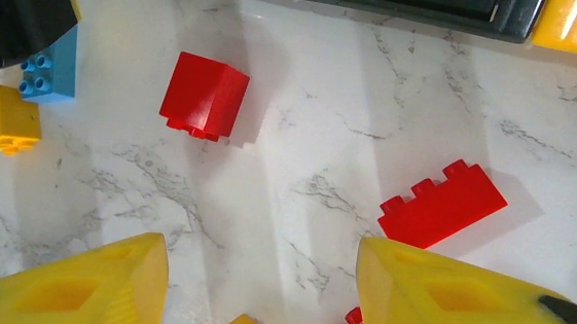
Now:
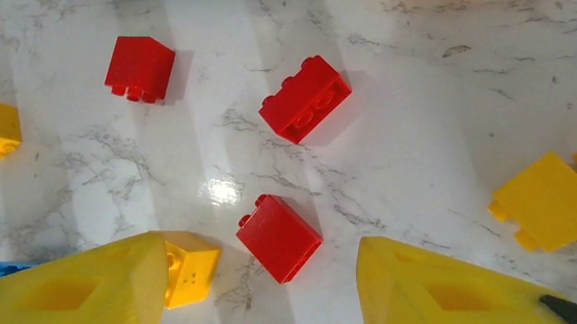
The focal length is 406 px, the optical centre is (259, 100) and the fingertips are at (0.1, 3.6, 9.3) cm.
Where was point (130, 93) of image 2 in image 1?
[192, 132]
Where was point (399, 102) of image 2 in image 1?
[565, 235]
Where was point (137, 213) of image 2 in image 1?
[183, 272]
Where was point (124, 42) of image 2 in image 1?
[189, 62]
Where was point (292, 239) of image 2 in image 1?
out of view
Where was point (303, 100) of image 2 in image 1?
[447, 225]
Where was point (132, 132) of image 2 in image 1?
[182, 167]
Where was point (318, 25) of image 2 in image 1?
[458, 93]
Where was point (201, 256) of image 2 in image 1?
out of view
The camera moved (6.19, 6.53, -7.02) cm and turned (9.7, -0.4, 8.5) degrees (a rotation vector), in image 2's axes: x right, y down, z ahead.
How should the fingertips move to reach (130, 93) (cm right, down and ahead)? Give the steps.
Match in image 1: (192, 132)
Lens distortion: small
With the camera's turn undone = (192, 132) rotated by (-9.7, 0.4, -8.5) degrees = (204, 212)
Disparity in y = 212 - 93 = 119 px
Pixels from centre = 212 - 100 = 112 px
Depth = (focal length * move down - pixels from centre * move ahead) / disparity = (406 * 6.53 - 112 * (-7.02)) / 119 = (2651.18 - (-786.24)) / 119 = 3437.42 / 119 = 28.9 cm
Right of the camera = (x - centre x) * depth / focal length = (130 - 259) * 28.9 / 406 = -9.2 cm
Down from the camera = (y - centre y) * depth / focal length = (93 - 100) * 28.9 / 406 = -0.5 cm
Offset = (right, down, depth) - fingertips = (-9.2, -0.5, 28.9) - (0.1, 3.6, 9.3) = (-9.3, -4.1, 19.6) cm
Is that point where the fingertips would close? no
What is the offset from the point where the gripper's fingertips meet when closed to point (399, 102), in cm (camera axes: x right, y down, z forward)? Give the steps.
Match in image 1: (565, 235)
Lens distortion: small
With the camera's turn undone = (565, 235) rotated by (-9.7, 0.4, -8.5) degrees = (613, 265)
Disparity in x = 613 - 399 = 214 px
Pixels from centre = 613 - 259 = 354 px
Depth = (focal length * move right - pixels from centre * move ahead) / disparity = (406 * 6.19 - 354 * (-7.02)) / 214 = (2513.14 - (-2485.08)) / 214 = 4998.22 / 214 = 23.4 cm
Right of the camera = (x - centre x) * depth / focal length = (399 - 259) * 23.4 / 406 = 8.1 cm
Down from the camera = (y - centre y) * depth / focal length = (102 - 100) * 23.4 / 406 = 0.1 cm
Offset = (right, down, depth) - fingertips = (8.1, 0.1, 23.4) - (0.1, 3.6, 9.3) = (8.0, -3.5, 14.1) cm
Is that point where the fingertips would close? no
